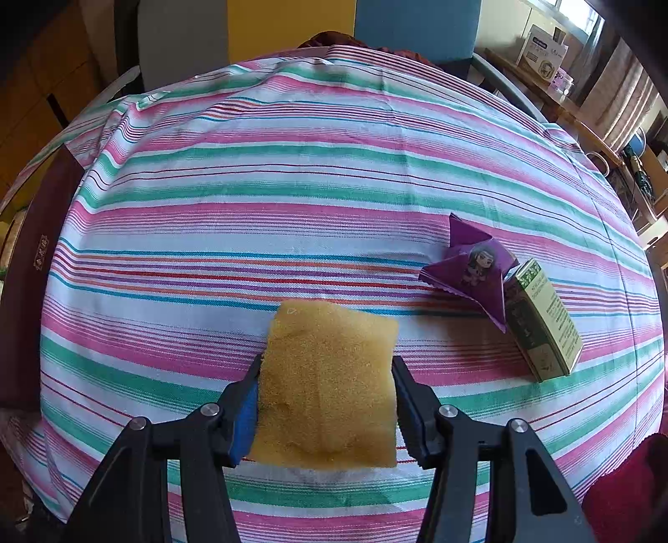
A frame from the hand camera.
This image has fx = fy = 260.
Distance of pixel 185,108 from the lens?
Approx. 20.5 centimetres.
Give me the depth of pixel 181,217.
Approx. 15.0 centimetres.
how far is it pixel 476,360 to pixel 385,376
Approx. 7.3 centimetres.
